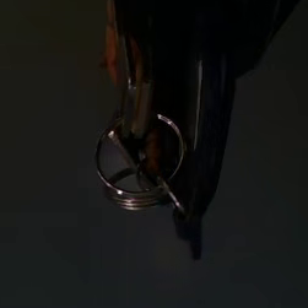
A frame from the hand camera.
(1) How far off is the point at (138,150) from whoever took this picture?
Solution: 10.0 cm.
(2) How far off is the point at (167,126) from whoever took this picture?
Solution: 9.4 cm.
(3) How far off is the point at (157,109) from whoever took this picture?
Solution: 9.1 cm.
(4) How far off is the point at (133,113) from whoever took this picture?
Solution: 9.3 cm.
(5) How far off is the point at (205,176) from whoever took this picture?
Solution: 9.6 cm.
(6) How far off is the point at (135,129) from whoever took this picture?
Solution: 9.6 cm.
